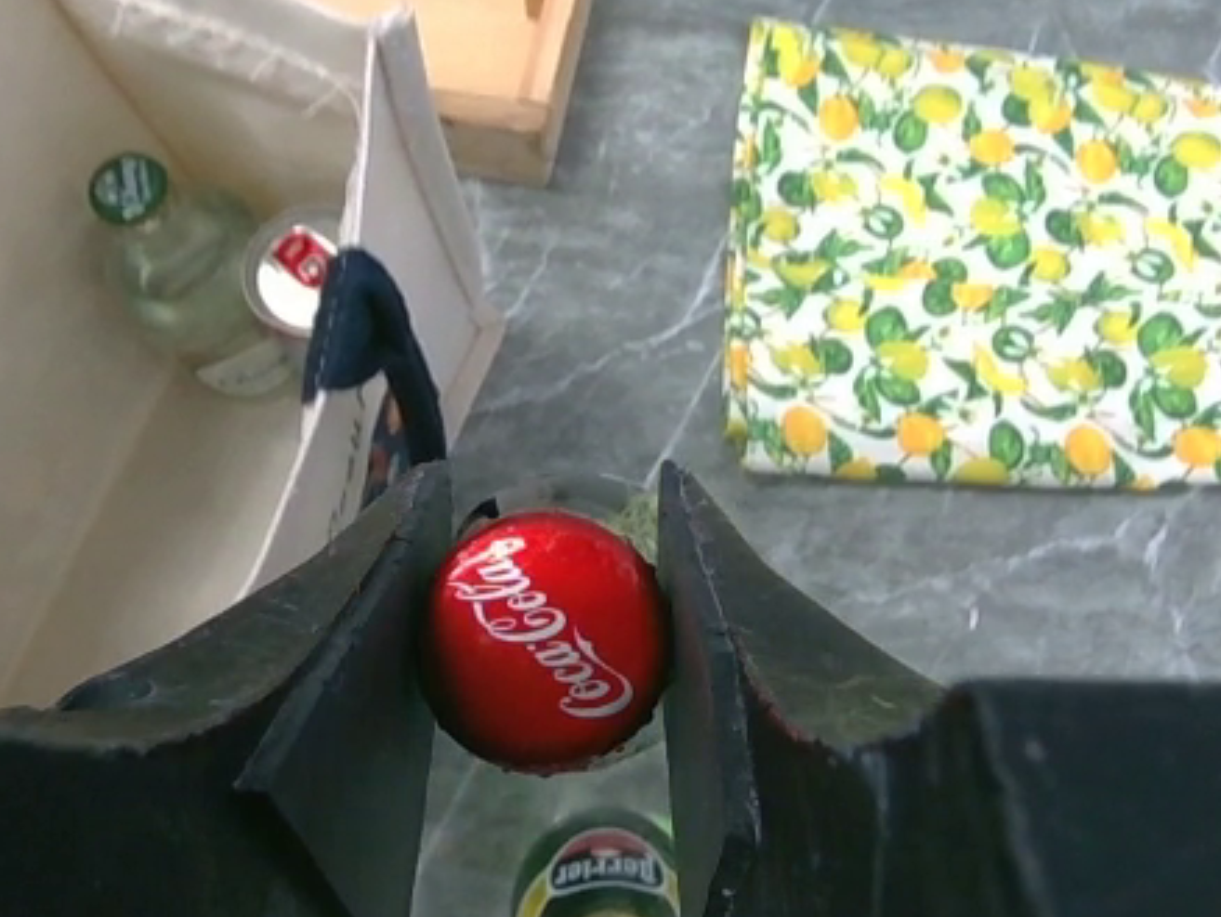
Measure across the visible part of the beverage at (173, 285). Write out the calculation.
Physical span ≈ 4.7 cm
Edges: (126, 303), (246, 258)
Apparent span = √((246 − 126)² + (303 − 258)²) = 128 px
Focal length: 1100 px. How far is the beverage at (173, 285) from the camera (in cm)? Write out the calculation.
Depth = focal length × physical span ÷ apparent span = 1100 × 4.7 ÷ 128 = 40.4 cm
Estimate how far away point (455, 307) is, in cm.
47.0
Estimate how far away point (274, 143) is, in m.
0.408
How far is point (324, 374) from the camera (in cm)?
26.0
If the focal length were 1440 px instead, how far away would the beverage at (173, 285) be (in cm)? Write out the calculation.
Depth = focal length × physical span ÷ apparent span = 1440 × 4.7 ÷ 128 = 52.9 cm
